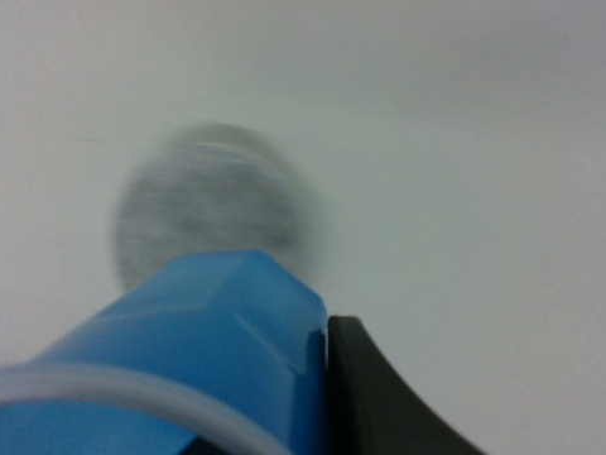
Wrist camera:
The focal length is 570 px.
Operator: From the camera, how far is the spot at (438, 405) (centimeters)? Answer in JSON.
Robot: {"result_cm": 21.8}
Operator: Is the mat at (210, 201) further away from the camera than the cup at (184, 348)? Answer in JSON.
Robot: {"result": true}
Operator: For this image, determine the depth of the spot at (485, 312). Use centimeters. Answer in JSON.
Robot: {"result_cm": 21.5}
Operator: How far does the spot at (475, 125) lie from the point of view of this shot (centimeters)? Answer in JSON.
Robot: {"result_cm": 21.4}
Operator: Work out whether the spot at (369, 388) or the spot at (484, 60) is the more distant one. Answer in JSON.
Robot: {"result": "spot at (484, 60)"}
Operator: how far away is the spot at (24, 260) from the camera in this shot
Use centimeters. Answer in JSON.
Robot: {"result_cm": 24.2}
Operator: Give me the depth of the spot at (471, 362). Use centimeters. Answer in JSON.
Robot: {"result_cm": 21.6}
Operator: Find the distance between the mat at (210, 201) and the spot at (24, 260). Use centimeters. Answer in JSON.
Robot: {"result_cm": 8.7}
